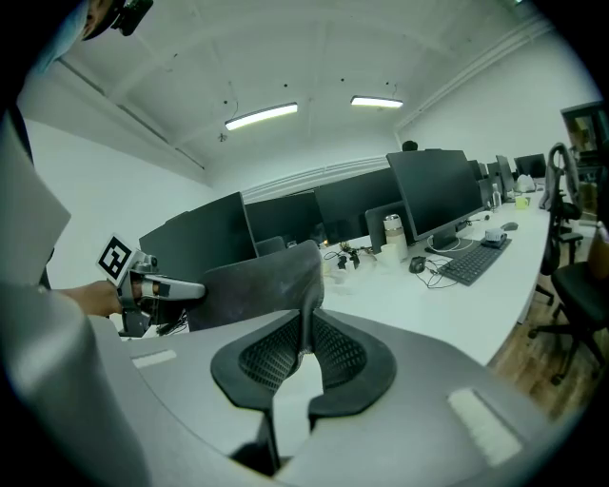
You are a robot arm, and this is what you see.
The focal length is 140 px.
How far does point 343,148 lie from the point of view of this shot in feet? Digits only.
10.5

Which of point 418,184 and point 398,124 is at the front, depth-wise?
point 418,184

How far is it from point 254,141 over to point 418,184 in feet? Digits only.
12.7

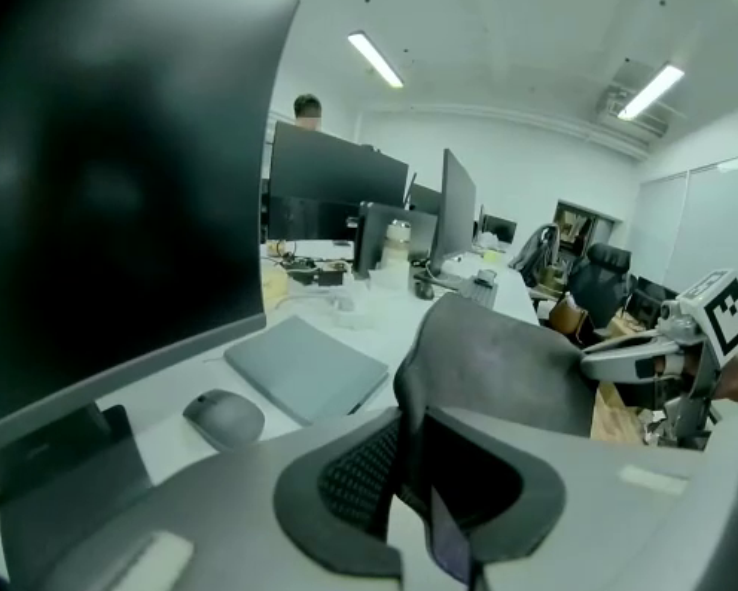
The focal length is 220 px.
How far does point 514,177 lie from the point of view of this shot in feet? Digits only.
9.2

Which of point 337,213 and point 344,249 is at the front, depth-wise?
point 337,213

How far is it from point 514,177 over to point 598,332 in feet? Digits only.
9.9

